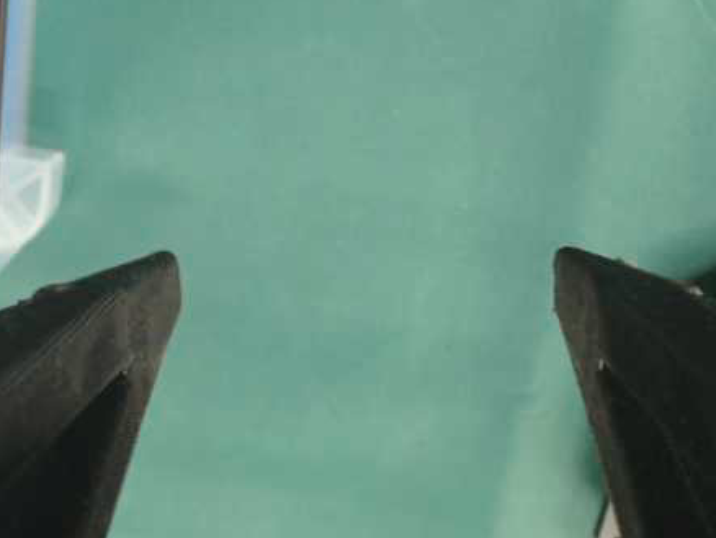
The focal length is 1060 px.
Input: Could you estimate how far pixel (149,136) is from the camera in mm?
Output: 355 millimetres
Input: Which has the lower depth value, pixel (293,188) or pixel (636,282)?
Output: Pixel (636,282)
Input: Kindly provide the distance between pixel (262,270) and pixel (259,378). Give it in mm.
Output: 42 millimetres
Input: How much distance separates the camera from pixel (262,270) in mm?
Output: 369 millimetres
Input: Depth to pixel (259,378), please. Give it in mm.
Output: 384 millimetres
